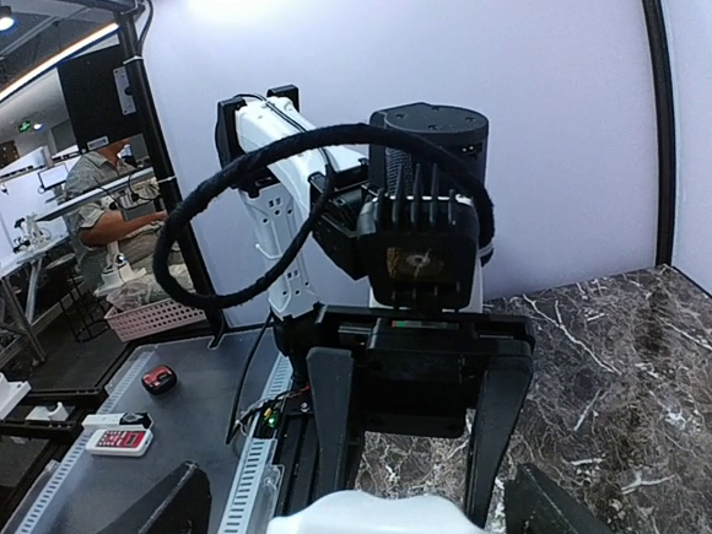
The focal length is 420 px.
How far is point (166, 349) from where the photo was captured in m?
0.885

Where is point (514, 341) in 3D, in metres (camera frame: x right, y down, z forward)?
(0.068, 0.032, 0.169)

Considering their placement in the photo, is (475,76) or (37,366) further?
(37,366)

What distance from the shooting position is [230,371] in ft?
2.476

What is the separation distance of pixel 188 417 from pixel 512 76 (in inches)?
32.57

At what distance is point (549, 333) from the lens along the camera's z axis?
650 mm

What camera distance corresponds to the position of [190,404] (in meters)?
0.675

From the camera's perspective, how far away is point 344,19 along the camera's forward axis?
2.127ft

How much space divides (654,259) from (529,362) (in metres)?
0.886

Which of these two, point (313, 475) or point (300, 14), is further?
point (300, 14)

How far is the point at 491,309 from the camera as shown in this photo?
763 millimetres

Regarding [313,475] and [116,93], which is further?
[116,93]

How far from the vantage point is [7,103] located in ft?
9.856

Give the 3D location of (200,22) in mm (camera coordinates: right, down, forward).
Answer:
(-288, -455, 658)

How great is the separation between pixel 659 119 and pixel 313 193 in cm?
78.7

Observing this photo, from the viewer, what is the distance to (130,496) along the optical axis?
487mm

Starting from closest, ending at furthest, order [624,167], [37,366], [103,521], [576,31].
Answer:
[103,521] → [576,31] → [624,167] → [37,366]

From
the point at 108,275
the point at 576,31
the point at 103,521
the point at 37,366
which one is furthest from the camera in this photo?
the point at 37,366

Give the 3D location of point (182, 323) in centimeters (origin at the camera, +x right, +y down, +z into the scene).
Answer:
(-41.5, 13.3, 94.2)

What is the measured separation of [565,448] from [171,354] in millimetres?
786

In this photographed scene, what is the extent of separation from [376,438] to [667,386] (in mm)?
419

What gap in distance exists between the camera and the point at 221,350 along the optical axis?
83.2 centimetres

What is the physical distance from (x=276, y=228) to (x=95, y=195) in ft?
2.029
